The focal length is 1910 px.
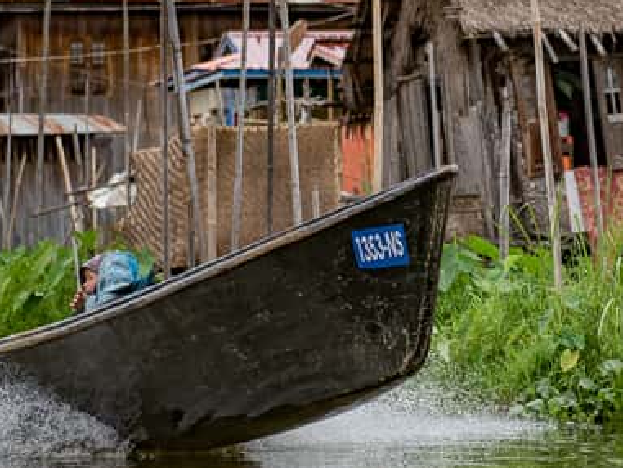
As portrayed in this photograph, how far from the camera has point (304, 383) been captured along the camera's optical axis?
33.4 ft

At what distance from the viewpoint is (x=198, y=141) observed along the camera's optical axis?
1903 cm

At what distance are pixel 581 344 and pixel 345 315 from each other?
98.0 inches

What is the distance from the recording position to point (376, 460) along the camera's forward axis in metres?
9.75

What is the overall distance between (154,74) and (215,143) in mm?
21534

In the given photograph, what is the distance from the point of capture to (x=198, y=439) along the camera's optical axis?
10.4m

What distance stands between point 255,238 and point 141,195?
2196 mm

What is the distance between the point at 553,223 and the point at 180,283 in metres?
3.56

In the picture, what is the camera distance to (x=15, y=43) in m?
38.0

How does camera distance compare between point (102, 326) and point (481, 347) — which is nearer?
point (102, 326)

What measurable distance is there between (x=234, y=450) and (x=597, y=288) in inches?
110

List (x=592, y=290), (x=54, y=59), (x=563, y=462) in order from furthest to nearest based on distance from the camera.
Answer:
(x=54, y=59)
(x=592, y=290)
(x=563, y=462)

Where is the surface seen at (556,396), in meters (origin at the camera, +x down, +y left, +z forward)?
(1.00, -1.51, 11.74)

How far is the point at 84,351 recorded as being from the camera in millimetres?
10190

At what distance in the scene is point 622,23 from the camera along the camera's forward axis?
18450mm

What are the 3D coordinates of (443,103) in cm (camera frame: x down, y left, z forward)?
(-140, -142, 2048)

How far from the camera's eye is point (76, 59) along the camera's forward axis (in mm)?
38338

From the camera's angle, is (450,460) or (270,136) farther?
(270,136)

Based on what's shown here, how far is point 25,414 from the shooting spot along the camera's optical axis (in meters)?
10.7

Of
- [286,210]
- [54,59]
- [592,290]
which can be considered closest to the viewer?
[592,290]

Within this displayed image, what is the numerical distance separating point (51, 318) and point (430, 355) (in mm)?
7656

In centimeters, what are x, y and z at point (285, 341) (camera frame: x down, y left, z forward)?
(56, 14, 1002)

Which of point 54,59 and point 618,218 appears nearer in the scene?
point 618,218
